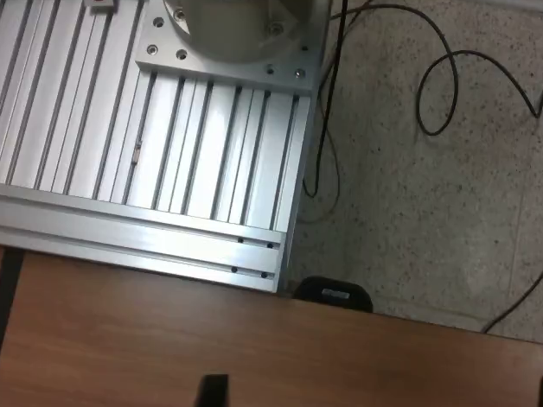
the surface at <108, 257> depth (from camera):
0.51 meters.
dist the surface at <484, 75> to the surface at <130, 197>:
1.08 meters.
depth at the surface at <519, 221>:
1.25 meters.
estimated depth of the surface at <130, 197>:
0.53 meters.
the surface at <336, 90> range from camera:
1.33 meters.
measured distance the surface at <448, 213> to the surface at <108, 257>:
0.94 meters.
